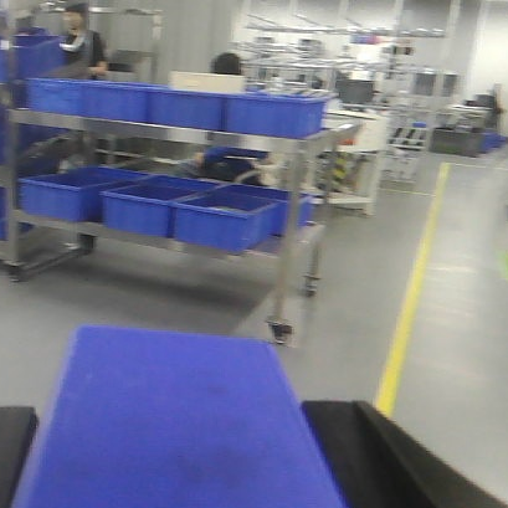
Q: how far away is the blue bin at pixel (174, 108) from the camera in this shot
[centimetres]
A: 259.8 centimetres
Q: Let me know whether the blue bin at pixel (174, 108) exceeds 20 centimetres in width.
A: nope
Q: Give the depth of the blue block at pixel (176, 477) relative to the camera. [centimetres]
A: 8.6 centimetres
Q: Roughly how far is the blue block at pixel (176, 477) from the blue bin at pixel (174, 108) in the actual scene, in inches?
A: 103.1 inches
